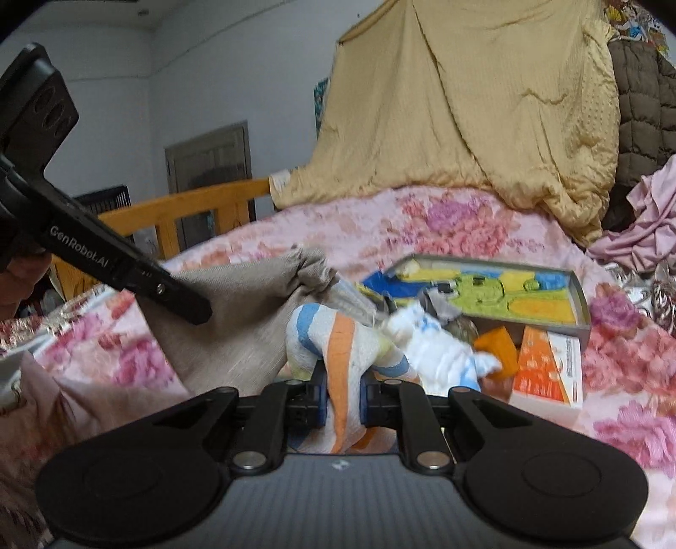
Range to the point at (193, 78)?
Estimated at 63.1 in.

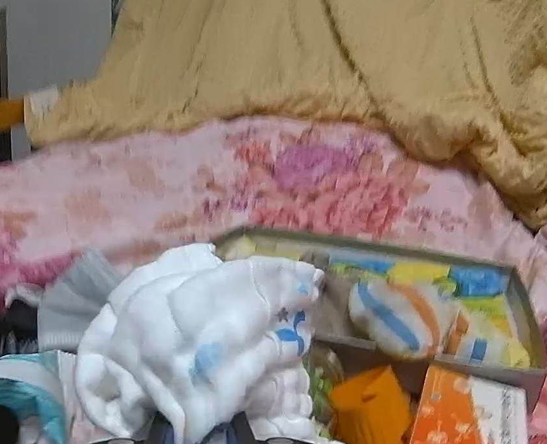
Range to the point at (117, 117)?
Estimated at 35.1 in.

